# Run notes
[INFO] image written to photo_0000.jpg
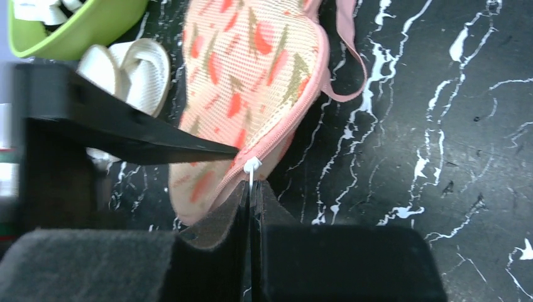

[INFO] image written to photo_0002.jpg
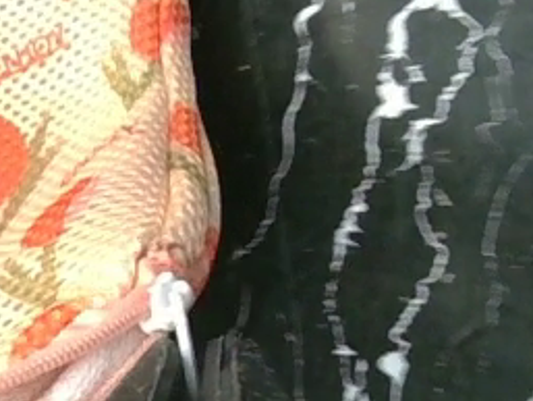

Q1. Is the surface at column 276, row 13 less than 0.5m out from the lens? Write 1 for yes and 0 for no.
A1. 1

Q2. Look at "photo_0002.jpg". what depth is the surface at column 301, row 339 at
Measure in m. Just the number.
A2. 0.251

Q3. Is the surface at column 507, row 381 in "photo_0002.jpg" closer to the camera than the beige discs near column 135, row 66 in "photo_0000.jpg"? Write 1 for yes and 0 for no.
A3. 1

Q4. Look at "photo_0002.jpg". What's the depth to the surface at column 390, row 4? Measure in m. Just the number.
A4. 0.236

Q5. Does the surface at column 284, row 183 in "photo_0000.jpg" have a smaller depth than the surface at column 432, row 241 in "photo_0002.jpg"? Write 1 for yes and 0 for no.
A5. 0

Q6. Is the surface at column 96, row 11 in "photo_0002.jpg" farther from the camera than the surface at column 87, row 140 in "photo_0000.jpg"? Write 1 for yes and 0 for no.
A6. 1

